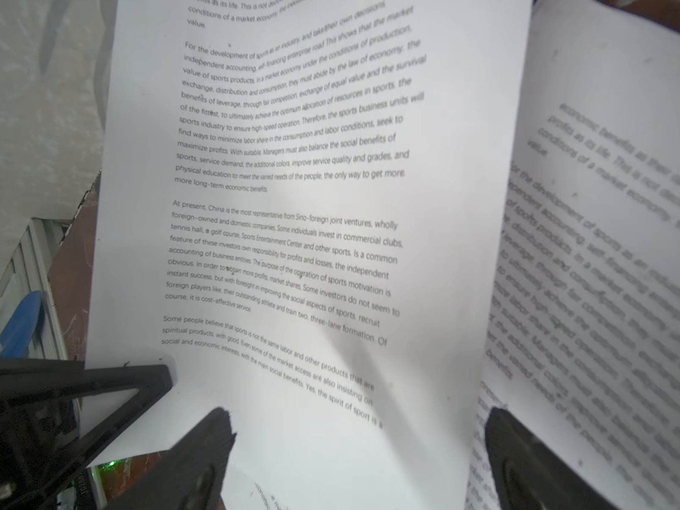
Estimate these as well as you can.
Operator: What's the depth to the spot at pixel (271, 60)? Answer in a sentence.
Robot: Along the camera's viewing axis, the spot at pixel (271, 60) is 16.1 cm out.
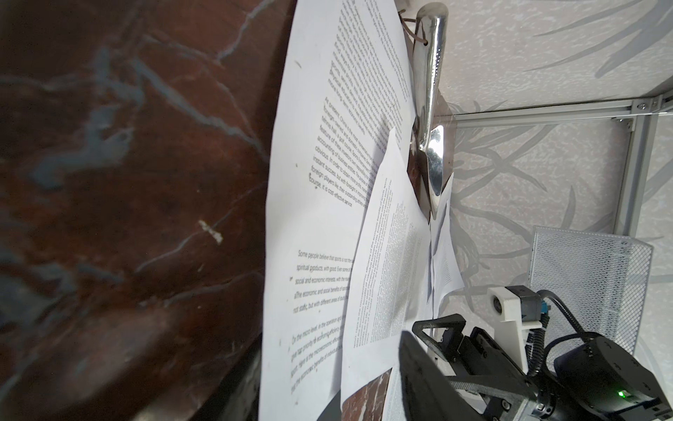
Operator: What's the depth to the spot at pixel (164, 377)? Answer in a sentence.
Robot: Along the camera's viewing axis, the spot at pixel (164, 377) is 8.0 cm out.
